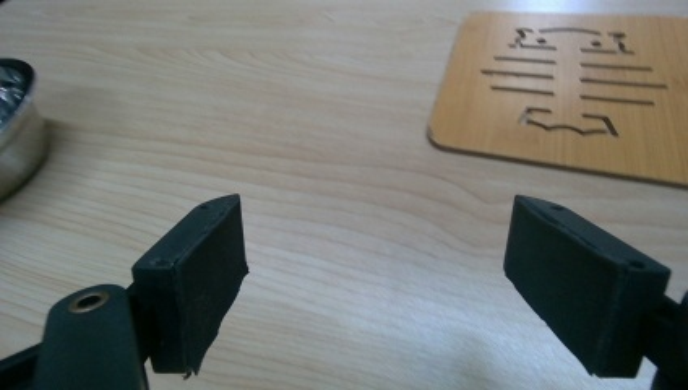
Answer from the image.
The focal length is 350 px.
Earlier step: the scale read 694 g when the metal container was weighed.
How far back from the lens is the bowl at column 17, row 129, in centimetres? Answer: 20.7
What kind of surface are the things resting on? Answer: A light wood-grain tabletop
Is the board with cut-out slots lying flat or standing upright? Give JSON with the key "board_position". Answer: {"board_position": "lying flat"}
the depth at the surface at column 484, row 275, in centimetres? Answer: 15.2
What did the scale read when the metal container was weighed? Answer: The scale read 694 g.
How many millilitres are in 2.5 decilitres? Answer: 250 millilitres
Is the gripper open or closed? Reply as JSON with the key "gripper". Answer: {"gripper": "open"}
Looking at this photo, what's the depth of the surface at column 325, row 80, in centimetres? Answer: 24.9
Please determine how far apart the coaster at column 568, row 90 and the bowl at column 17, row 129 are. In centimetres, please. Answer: 32.5
